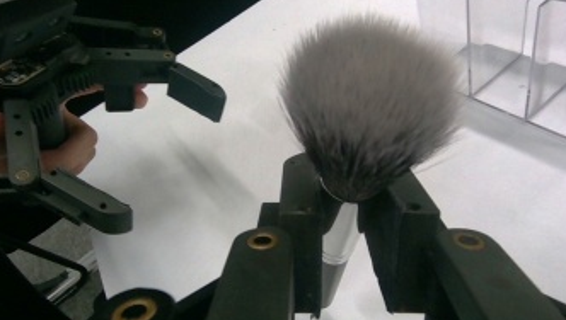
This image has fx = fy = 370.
the surface at (479, 33) depth (from camera):
21.2 cm
the surface at (152, 106)-the surface at (82, 29) closer to camera:
the surface at (82, 29)
depth to the surface at (251, 79):
38.4 cm
the surface at (121, 106) ↔ the surface at (9, 293) distance:
30.8 cm
the surface at (150, 131) depth value:
38.7 cm
